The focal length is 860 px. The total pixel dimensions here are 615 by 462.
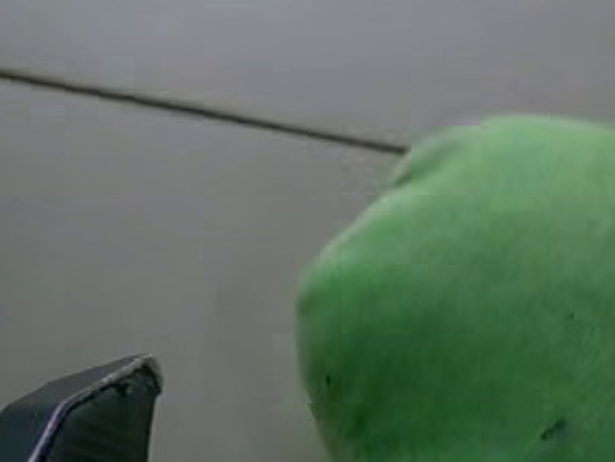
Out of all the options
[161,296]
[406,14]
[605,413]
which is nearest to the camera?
[605,413]

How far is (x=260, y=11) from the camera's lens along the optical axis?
0.653ft

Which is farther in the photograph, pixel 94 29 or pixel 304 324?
pixel 94 29

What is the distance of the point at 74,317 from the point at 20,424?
0.061 metres

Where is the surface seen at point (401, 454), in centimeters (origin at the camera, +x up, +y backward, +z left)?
(-2.6, -9.9, -1.1)

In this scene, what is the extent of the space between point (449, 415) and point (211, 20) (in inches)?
4.78

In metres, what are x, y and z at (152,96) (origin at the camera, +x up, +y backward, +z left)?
(0.026, -0.174, 0.031)

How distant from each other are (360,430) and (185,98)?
0.095m

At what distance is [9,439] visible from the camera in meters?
0.075

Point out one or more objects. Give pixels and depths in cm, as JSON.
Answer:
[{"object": "green toy", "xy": [572, 430], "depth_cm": 9.3}]

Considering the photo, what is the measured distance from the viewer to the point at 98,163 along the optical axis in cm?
16.0

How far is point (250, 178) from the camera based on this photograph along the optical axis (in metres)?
0.169

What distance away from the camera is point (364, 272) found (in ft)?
0.347

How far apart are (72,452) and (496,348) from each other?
0.049 metres

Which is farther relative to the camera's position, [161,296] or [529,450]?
[161,296]

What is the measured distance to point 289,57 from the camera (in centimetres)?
19.4

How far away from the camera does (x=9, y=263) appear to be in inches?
5.55

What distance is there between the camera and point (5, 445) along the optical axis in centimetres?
7.4
